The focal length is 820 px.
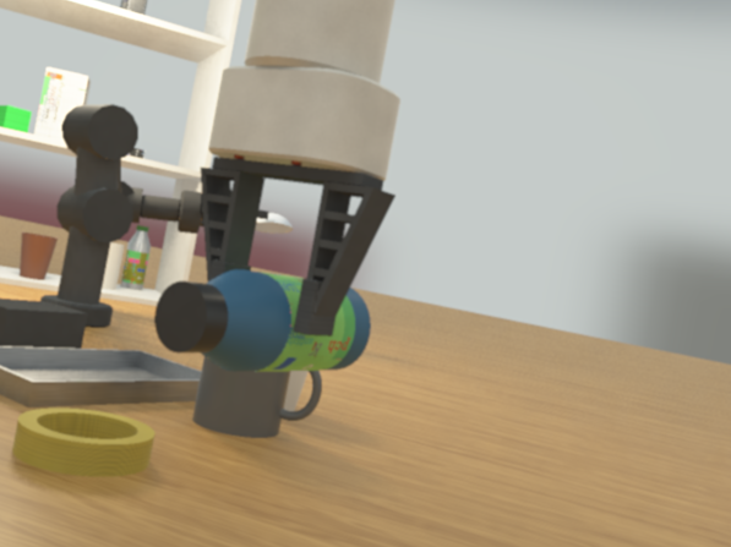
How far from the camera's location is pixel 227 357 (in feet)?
1.16

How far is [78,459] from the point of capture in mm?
585

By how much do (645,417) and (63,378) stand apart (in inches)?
42.85

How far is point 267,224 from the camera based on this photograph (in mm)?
1649

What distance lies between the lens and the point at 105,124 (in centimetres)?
130.3

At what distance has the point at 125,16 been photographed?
5.875ft

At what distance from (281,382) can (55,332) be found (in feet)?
1.33

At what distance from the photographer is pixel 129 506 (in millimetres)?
544

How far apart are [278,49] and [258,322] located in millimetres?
119

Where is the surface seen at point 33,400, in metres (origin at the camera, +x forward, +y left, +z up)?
(0.751, 0.305, -0.117)

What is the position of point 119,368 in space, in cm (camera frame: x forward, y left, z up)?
(100.4, 30.3, -11.7)

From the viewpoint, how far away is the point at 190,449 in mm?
711

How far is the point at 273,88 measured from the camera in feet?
1.19

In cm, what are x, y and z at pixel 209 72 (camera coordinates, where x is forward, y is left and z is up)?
(200.1, 38.3, 49.4)

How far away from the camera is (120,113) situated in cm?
131.8

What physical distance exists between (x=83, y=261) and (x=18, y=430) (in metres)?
0.77
